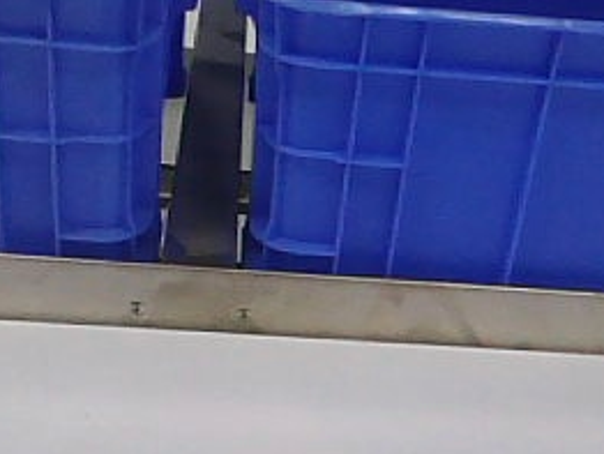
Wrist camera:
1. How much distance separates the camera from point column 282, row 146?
It's about 22.7 in away.
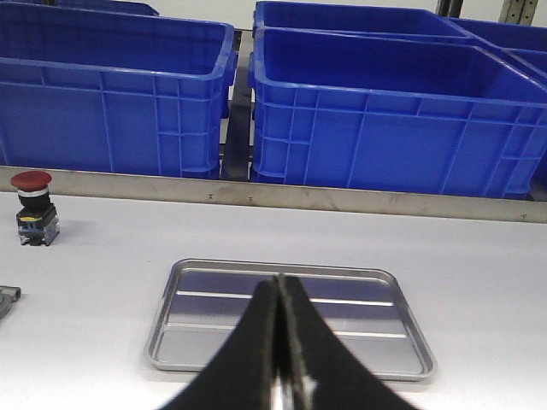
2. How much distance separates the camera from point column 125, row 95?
It's about 20.8 in away.
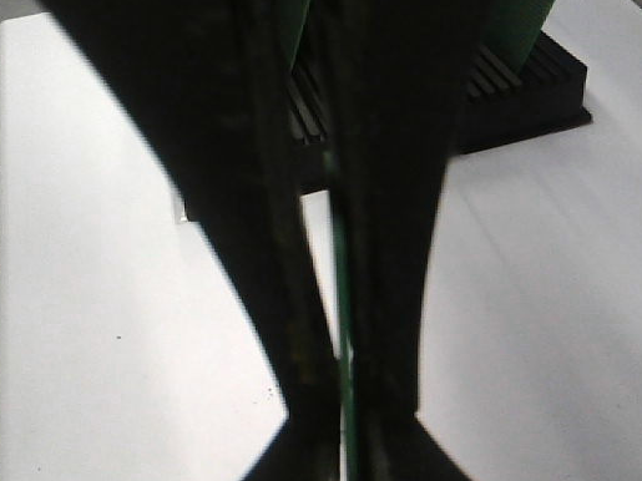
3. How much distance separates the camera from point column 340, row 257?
It's about 3.5 in away.
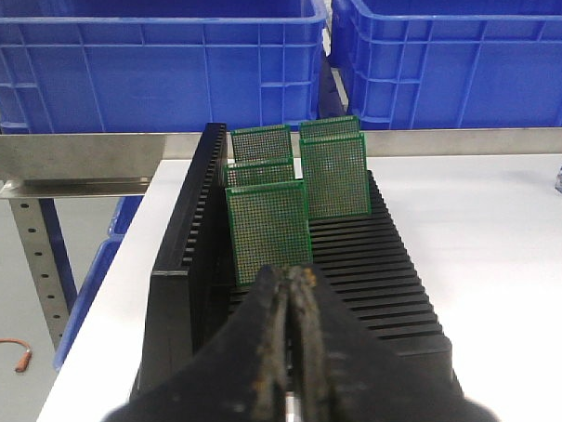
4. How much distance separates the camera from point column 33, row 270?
It's about 33.2 in away.
